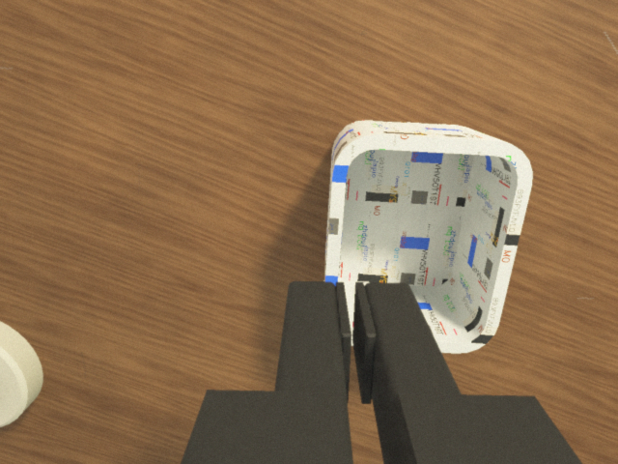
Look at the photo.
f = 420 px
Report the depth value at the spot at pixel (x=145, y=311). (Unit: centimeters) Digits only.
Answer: 29.3
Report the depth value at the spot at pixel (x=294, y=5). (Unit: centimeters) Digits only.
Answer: 22.3
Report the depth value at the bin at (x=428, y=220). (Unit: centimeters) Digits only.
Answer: 25.7
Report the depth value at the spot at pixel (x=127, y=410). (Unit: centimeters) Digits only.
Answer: 32.5
